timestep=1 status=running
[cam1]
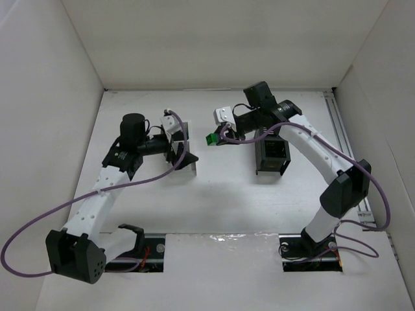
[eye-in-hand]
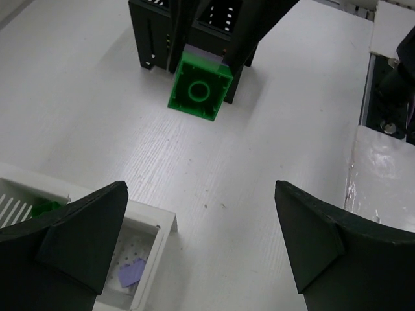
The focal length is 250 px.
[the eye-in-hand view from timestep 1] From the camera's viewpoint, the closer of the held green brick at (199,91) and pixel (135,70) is the held green brick at (199,91).
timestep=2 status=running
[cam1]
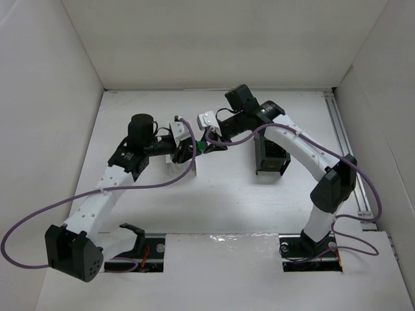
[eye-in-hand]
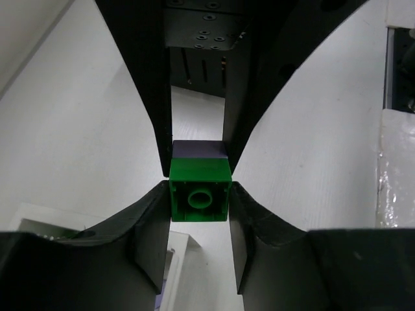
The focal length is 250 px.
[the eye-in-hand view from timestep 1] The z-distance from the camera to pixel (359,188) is 42.1 centimeters.
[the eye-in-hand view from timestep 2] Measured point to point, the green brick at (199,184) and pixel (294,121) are 34.5 centimeters apart.
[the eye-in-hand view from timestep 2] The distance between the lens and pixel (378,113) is 43.0 centimeters.
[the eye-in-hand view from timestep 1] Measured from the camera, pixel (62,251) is 8.7 centimeters away.
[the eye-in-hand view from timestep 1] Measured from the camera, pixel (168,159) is 41.0 centimeters away.
